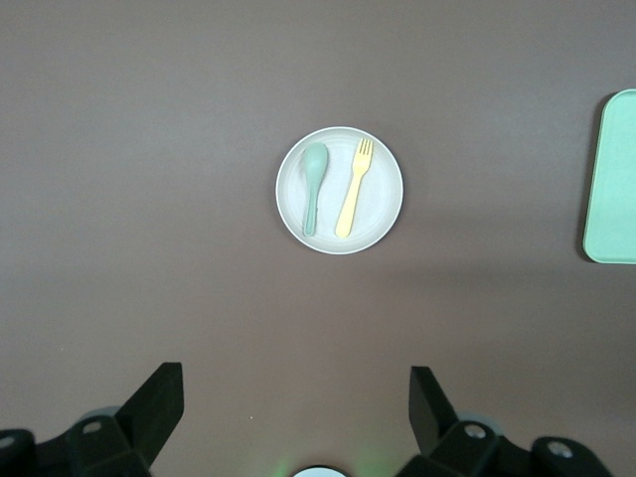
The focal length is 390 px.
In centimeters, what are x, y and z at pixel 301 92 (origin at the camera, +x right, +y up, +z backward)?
(-3.1, 23.5, -60.1)

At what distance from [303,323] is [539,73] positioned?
54.4 centimetres

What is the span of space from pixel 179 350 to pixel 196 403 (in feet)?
0.36

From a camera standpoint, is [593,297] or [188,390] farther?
[188,390]

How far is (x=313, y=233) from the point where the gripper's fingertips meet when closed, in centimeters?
47.8

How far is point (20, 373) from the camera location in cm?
71.3

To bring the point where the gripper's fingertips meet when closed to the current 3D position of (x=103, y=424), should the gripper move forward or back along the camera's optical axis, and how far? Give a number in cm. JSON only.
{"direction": "back", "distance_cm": 5.9}

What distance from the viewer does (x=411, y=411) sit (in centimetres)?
14.7

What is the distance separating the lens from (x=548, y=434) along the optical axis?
2.230 feet

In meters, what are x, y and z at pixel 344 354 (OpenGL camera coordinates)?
(0.041, -0.195, -0.674)

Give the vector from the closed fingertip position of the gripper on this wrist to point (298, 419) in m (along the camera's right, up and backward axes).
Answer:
(-0.031, -0.261, -0.536)

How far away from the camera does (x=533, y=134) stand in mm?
595

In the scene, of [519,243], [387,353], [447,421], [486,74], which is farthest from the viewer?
[387,353]

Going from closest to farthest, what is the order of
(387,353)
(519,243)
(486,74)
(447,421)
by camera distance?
(447,421) → (486,74) → (519,243) → (387,353)

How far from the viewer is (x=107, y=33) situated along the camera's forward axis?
59.9 cm

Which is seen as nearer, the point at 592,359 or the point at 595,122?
the point at 595,122

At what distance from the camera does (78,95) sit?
618 mm

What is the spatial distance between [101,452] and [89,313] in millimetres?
698

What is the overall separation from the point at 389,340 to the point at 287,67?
1.568 feet

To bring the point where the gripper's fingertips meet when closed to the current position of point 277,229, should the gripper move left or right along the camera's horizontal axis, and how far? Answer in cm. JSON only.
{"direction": "left", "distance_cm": 6.2}

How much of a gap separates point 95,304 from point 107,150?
27.2cm

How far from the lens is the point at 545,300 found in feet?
2.10

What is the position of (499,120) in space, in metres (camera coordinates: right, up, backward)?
(0.277, 0.189, -0.594)

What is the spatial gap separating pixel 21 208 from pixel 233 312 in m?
0.41

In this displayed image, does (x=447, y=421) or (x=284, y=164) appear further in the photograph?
(x=284, y=164)

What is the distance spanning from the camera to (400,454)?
0.70 metres

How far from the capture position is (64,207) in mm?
652
